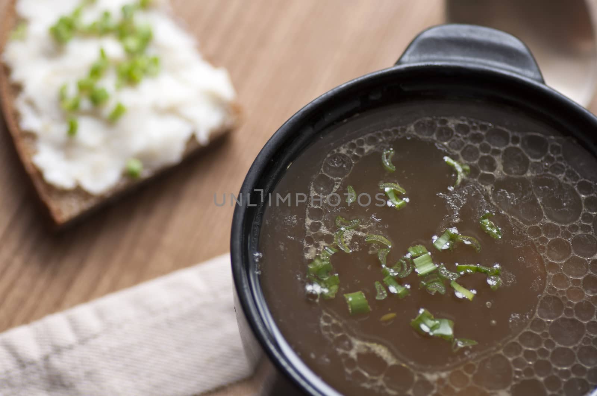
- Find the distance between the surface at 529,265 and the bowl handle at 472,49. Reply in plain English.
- Straight-line distance, the surface at 529,265 to the bowl handle at 472,49: 7.2 cm.
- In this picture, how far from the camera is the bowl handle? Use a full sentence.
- Looking through the camera, the bowl handle is about 28.1 cm away.
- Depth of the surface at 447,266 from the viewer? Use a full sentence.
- The surface at 447,266 is at a depth of 26.1 cm.
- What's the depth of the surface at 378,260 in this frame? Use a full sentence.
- The photo places the surface at 378,260 at a depth of 26.1 cm.
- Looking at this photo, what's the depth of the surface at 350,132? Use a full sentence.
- The distance between the lens and the surface at 350,132 is 27.7 cm.
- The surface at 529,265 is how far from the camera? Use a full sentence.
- In camera coordinates, the surface at 529,265 has a depth of 26.3 cm.
